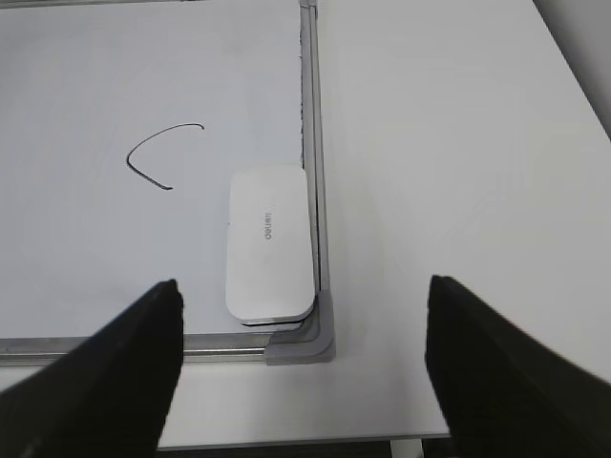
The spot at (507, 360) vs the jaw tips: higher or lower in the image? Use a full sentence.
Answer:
The spot at (507, 360) is lower in the image.
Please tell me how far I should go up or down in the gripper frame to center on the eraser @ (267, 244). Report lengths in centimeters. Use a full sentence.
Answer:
The up/down offset of the eraser @ (267, 244) from the tool axis, in the gripper frame, is 9.1 centimeters down.
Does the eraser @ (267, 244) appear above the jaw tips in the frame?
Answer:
Yes.
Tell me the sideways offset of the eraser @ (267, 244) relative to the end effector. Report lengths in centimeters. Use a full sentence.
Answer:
The side-to-side move that centers the gripper on the eraser @ (267, 244) is 2.2 centimeters left.
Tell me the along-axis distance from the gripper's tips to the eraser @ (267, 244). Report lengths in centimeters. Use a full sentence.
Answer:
The forward distance from the fingertips along the approach axis to the eraser @ (267, 244) is 20.2 centimeters.
